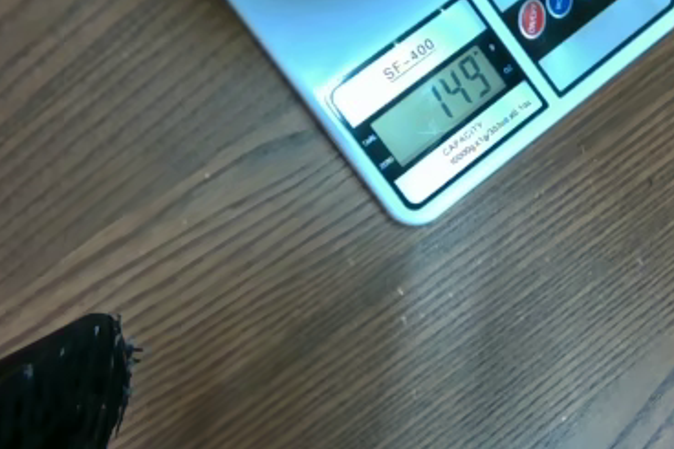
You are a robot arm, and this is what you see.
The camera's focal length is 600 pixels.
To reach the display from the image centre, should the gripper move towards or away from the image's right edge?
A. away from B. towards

B

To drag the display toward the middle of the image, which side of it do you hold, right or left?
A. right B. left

B

